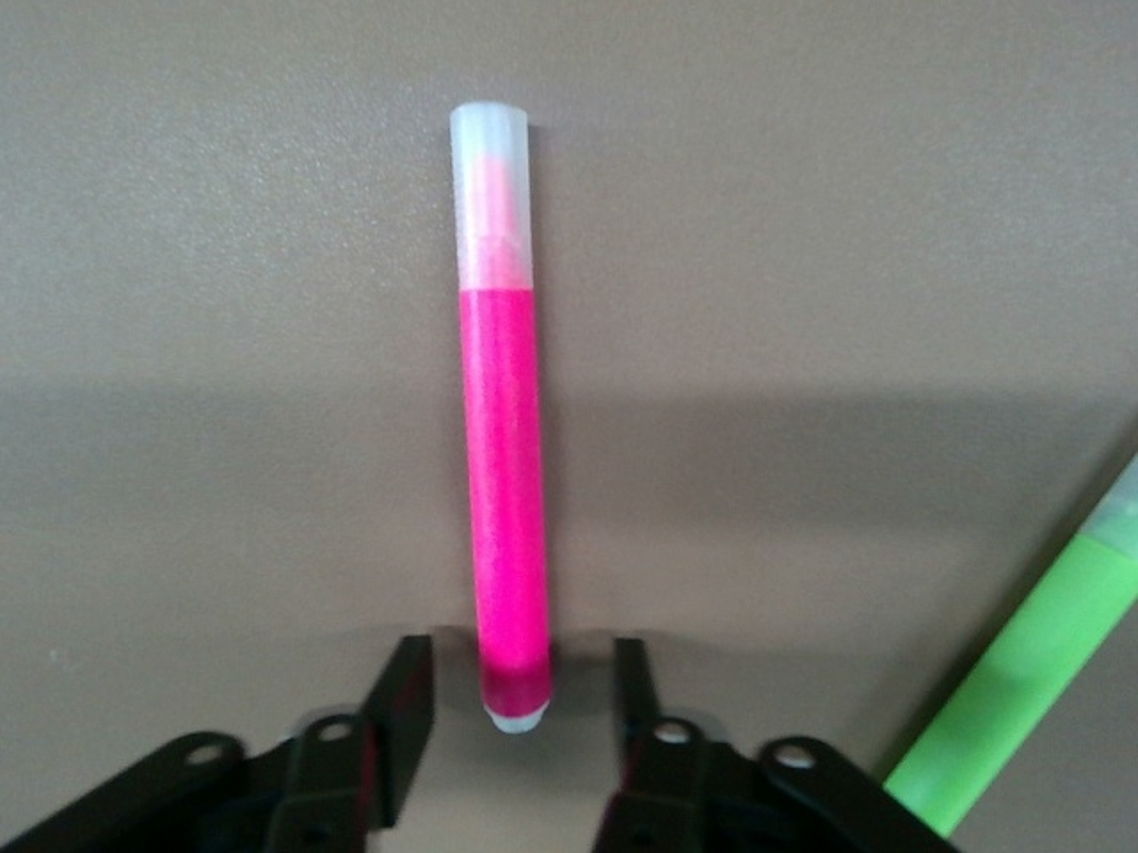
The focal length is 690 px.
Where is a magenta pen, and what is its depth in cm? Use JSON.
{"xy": [500, 462], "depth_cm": 14.2}
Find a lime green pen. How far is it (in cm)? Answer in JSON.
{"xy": [1023, 683], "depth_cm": 14.8}
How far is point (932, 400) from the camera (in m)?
0.147
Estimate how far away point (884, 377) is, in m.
0.147
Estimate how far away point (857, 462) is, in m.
0.150
